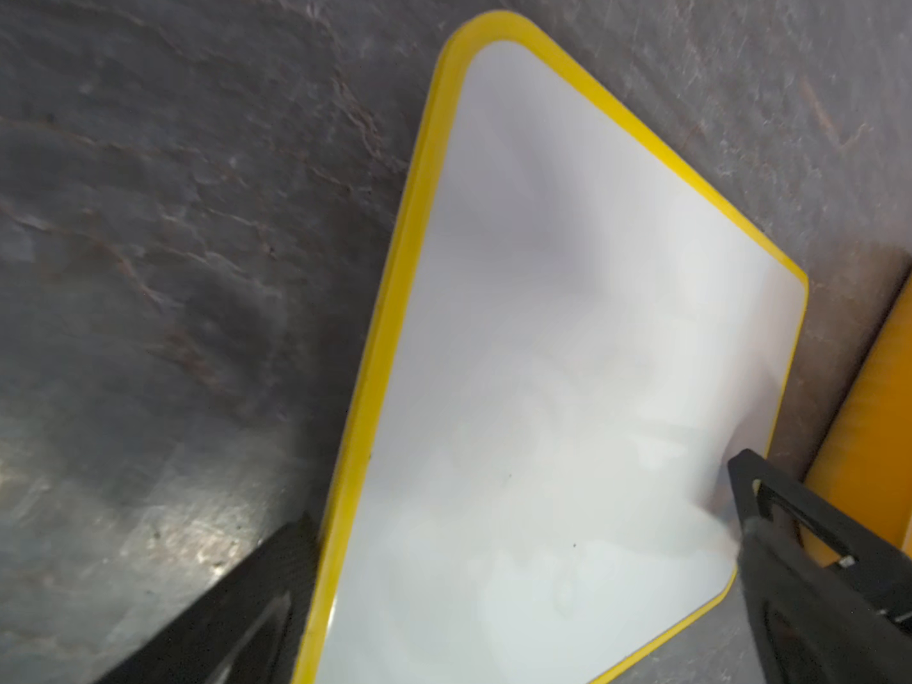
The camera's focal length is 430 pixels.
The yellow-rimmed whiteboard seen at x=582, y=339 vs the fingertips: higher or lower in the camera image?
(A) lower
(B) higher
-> (B) higher
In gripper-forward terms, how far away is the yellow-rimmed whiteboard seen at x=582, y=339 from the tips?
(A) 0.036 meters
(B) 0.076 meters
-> (B) 0.076 meters
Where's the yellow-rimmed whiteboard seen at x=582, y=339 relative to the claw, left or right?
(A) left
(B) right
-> (B) right
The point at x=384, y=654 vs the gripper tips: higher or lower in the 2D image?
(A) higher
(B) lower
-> (B) lower
